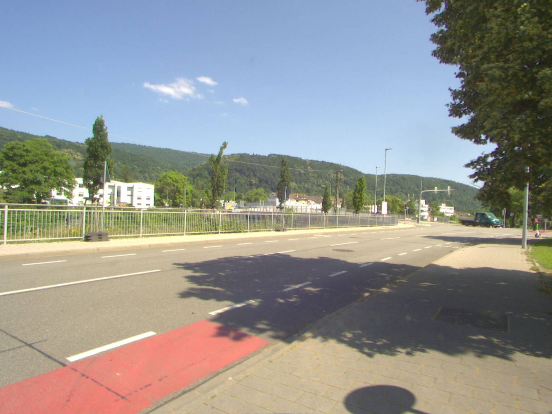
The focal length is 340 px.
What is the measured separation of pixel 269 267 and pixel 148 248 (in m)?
5.30

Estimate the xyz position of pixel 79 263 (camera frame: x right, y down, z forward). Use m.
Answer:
(-4.85, 1.34, 8.41)

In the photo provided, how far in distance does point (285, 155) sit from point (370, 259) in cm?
1633

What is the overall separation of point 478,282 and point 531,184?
13.5 ft

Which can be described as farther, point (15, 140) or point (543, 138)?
point (15, 140)

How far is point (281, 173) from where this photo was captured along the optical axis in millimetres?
26448

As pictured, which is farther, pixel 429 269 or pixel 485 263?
pixel 485 263

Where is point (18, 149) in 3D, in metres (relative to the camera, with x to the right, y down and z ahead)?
(-56.26, -12.12, 75.39)

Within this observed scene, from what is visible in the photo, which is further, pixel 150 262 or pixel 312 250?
pixel 312 250

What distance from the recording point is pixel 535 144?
3.45 metres

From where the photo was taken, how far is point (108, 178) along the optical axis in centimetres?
1330

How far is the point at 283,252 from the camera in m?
12.1

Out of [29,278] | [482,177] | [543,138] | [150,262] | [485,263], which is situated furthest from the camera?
[485,263]

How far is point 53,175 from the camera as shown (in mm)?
79576

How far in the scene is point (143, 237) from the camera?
14323mm

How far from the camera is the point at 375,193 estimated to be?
59.4 m

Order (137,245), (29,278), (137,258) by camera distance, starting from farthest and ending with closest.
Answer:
1. (137,245)
2. (137,258)
3. (29,278)

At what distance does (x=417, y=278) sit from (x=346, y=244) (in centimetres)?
838

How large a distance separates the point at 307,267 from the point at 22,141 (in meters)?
90.5

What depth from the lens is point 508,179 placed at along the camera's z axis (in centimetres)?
393

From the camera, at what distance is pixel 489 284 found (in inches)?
278

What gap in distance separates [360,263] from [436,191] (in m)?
52.2

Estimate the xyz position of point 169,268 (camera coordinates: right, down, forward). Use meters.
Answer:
(-2.49, 1.40, 7.97)
